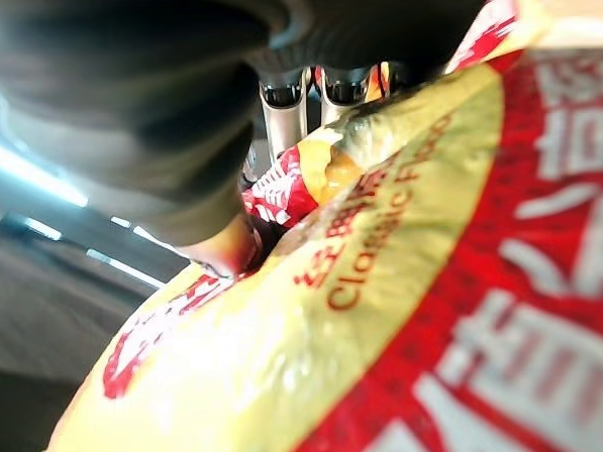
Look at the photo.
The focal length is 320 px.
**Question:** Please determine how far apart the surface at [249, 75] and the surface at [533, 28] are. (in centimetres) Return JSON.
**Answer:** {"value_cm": 7.6}

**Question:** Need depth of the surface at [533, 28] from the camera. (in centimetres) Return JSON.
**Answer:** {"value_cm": 8.5}

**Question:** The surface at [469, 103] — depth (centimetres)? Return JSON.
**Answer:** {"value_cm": 7.4}

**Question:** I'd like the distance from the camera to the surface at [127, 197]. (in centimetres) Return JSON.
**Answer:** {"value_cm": 5.7}

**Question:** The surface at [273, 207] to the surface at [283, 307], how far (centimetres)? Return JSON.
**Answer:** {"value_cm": 5.5}

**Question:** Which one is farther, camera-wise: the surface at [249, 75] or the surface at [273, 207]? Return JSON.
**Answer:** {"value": "surface at [273, 207]"}

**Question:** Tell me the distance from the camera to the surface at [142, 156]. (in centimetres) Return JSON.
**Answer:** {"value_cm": 4.9}

